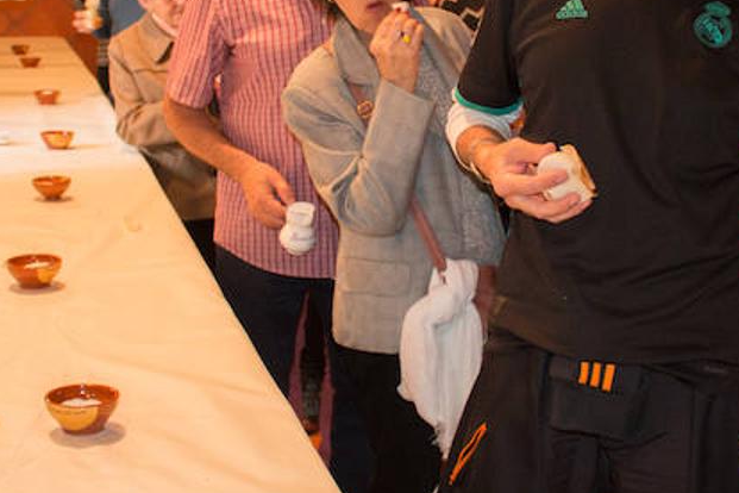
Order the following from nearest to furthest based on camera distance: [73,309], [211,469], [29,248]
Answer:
[211,469] → [73,309] → [29,248]

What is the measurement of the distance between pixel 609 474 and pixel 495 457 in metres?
0.18

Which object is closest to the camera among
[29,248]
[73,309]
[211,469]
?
[211,469]

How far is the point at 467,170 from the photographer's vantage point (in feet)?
7.79

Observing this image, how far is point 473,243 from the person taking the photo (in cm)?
255

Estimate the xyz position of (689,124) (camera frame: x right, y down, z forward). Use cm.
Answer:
(47, -18, 187)

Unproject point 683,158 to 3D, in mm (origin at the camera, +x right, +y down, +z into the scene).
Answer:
(461, -128, 1871)

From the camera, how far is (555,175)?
5.81ft

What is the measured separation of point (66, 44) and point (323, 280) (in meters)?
5.43

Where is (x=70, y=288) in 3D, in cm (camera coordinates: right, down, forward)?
(-58, 8, 257)

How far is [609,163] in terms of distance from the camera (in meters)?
1.90

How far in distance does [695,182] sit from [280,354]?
51.8 inches

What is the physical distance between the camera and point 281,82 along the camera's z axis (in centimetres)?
294

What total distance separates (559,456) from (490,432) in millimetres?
113

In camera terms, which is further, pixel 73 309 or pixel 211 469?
pixel 73 309

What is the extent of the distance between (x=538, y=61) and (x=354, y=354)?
36.0 inches

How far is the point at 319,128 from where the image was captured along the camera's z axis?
260 centimetres

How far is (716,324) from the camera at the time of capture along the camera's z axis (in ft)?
6.23

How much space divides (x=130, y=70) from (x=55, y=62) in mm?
2928

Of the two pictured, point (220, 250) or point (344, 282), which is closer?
point (344, 282)

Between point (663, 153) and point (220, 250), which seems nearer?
point (663, 153)

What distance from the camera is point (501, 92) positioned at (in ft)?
7.00

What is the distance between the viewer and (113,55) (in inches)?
165
